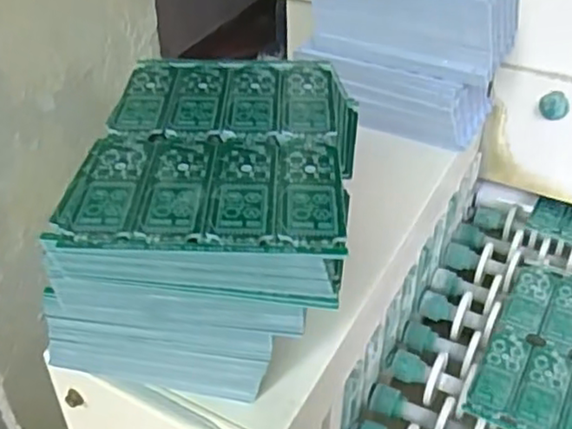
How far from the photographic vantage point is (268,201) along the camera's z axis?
0.957ft

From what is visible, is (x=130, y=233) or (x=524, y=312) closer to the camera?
(x=130, y=233)

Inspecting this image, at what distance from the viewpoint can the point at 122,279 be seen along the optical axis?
0.964ft

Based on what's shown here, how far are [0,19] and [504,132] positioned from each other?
0.46 meters

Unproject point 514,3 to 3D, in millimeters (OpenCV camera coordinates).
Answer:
(181, -168, 530)

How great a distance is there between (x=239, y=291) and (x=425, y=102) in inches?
12.00

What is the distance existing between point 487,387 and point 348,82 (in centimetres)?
26.5

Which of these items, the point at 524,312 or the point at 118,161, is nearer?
the point at 118,161

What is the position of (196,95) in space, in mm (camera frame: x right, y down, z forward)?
(-50, -66, 368)

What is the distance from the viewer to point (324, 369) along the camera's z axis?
37.9 cm

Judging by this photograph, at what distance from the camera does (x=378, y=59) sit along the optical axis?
542 millimetres

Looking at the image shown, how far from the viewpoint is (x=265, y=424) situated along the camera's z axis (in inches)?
13.64

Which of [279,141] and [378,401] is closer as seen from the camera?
[279,141]

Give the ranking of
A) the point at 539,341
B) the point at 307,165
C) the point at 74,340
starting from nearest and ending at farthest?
1. the point at 307,165
2. the point at 74,340
3. the point at 539,341

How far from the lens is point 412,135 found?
1.806 ft

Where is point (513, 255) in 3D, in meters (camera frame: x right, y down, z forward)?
(0.202, 0.037, 0.601)

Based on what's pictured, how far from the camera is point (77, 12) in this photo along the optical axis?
2.128 ft

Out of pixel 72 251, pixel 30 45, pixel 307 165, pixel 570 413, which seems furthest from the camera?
pixel 30 45

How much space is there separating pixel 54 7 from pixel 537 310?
50.6 centimetres

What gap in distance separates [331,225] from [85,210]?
0.11m

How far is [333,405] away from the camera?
42.5cm

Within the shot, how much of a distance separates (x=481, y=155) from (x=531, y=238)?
9.1 cm

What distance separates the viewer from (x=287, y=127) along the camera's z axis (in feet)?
1.12
